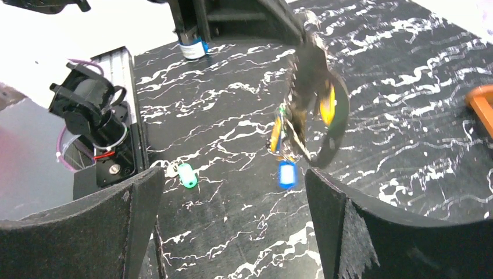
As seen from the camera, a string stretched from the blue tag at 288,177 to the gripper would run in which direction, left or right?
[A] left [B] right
[A] left
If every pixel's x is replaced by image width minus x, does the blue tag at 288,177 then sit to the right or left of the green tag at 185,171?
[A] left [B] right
[A] left
